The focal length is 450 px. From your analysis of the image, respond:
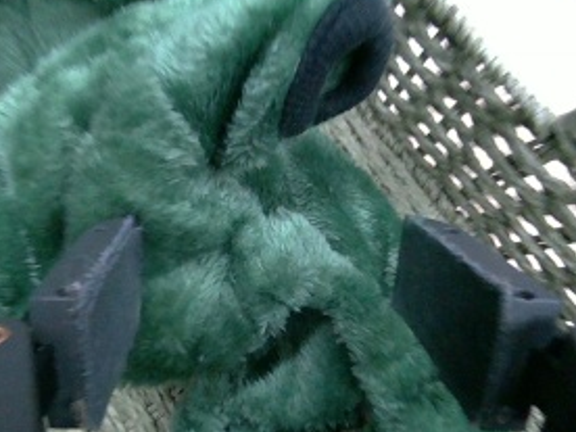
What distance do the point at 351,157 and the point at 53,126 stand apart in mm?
125

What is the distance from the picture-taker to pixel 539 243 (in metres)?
0.17

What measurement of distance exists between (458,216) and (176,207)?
137 mm

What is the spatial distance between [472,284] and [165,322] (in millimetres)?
67

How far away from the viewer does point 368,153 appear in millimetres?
200

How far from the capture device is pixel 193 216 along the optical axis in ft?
0.33

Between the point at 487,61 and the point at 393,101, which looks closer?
the point at 487,61

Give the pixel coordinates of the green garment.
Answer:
(236, 209)

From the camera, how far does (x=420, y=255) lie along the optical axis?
9.6 centimetres

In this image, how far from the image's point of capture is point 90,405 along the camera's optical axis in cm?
6.7

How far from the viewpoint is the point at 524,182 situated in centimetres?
15.9

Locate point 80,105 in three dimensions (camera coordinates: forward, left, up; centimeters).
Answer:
(10.7, 5.1, 2.7)

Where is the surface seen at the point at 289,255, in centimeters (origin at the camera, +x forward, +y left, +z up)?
(11.0, 0.0, -1.0)

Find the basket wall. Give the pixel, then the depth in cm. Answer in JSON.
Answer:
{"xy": [518, 197], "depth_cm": 16.5}

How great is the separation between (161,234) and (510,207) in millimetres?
129

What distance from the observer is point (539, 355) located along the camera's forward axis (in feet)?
0.24

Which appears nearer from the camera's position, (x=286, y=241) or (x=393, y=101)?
(x=286, y=241)

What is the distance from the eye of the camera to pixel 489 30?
0.23m

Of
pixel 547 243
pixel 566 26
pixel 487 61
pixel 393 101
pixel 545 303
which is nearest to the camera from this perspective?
pixel 545 303
